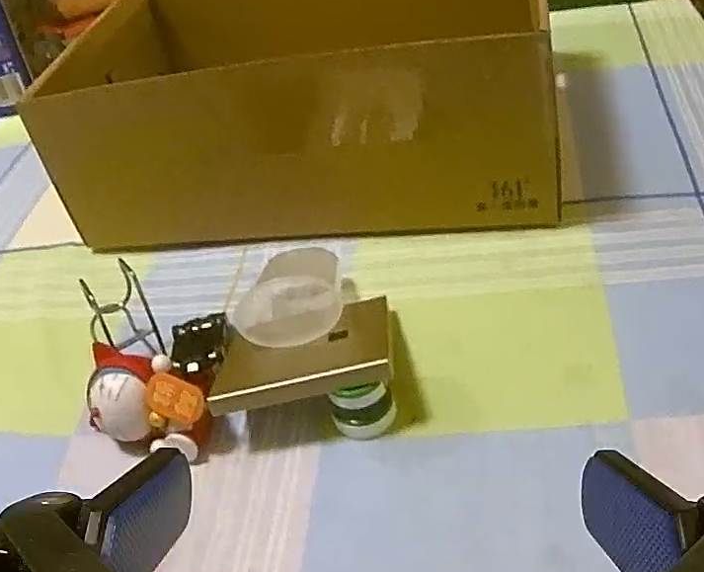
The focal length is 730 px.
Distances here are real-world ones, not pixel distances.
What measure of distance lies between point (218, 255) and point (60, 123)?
13.6 centimetres

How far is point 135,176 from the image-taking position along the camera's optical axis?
1.503 ft

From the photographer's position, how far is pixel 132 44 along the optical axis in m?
0.56

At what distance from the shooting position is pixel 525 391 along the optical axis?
1.150 ft

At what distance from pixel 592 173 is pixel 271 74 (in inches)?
8.68

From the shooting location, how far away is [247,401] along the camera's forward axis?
0.34 m

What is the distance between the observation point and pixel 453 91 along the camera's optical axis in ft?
1.25

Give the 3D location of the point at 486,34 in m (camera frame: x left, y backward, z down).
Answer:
(-0.107, -0.564, -0.203)

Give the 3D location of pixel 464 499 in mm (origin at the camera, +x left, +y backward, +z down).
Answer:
(-49, -312, 94)

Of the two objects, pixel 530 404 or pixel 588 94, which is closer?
pixel 530 404

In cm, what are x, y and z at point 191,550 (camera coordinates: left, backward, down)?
(7.5, -32.0, 12.1)

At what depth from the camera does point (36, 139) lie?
0.45 m

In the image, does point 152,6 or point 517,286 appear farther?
point 152,6

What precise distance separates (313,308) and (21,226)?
13.04 inches

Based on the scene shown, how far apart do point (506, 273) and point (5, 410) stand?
0.31 metres

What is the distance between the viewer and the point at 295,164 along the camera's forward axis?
1.416 feet

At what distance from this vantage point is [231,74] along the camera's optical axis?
0.39 m

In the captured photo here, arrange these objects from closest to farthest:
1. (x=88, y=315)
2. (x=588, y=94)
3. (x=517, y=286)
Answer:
1. (x=517, y=286)
2. (x=88, y=315)
3. (x=588, y=94)

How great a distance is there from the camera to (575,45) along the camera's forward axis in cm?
60.0

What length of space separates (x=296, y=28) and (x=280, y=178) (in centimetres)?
21.1

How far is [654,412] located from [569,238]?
13.6cm

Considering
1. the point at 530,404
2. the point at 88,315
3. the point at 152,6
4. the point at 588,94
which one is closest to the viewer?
the point at 530,404

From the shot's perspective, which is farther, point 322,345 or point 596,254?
point 596,254
